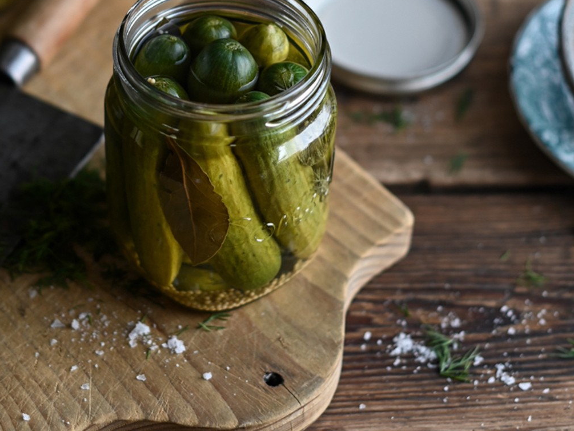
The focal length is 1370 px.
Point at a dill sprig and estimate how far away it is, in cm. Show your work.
Location: (59, 228)
Edge pixels: (35, 284), (87, 170)
Span in pixels = √((87 - 35)² + (284 - 170)²) = 125 px
Actual span ≈ 5.3 cm
Distance = focal length × actual span / span in pixels = 1370 × 5.3 / 125 = 58.1 cm
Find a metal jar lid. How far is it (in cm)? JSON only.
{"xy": [393, 22], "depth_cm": 69.8}
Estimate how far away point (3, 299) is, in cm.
56.6
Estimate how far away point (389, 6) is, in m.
0.706
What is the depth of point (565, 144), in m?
0.624
